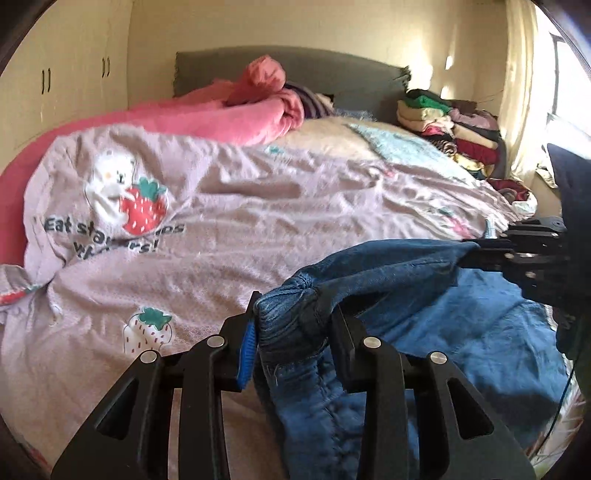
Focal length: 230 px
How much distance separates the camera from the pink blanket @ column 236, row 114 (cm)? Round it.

59 cm

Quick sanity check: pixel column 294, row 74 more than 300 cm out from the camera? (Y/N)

N

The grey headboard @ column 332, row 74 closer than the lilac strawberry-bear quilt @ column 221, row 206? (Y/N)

N

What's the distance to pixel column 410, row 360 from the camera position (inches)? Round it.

3 in

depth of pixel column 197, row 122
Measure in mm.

466 mm

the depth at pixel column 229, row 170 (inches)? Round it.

15 in

